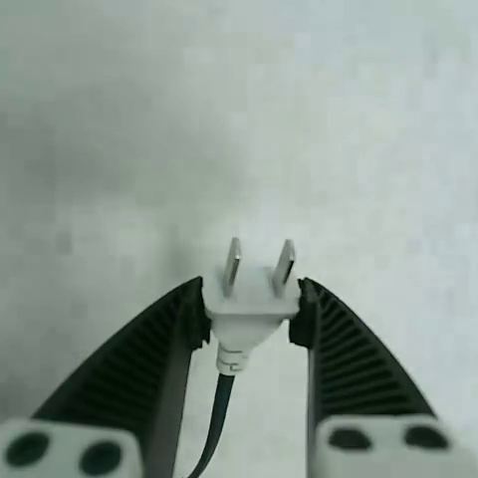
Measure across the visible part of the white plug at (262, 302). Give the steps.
Actual span ≈ 2.6 cm
Opposite edges: (207, 310), (298, 297)
Span in pixels = √((298 - 207)² + (310 - 297)²) = 92 px
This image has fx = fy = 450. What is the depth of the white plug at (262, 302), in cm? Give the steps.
Distance from the camera = focal length · actual span / span in pixels = 450 · 2.6 / 92 = 12.7 cm
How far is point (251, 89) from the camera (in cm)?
14.7
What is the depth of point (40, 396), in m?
0.230
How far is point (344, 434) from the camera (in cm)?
7.5
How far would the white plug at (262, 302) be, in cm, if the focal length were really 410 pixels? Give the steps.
Distance from the camera = focal length · actual span / span in pixels = 410 · 2.6 / 92 = 11.6 cm
